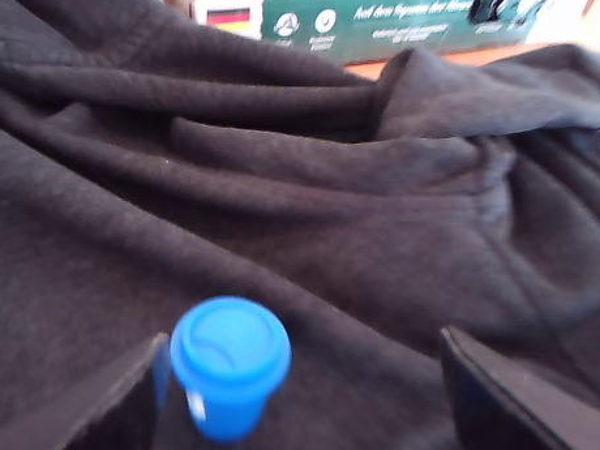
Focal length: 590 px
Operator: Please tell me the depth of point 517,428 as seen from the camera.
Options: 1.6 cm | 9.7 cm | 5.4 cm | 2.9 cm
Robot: 9.7 cm
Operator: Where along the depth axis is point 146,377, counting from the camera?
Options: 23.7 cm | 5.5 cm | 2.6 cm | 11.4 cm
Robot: 11.4 cm
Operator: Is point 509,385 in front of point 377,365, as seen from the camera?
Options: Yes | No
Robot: Yes
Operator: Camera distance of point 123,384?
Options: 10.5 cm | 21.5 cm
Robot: 10.5 cm
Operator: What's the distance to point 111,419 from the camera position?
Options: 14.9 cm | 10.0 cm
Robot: 10.0 cm
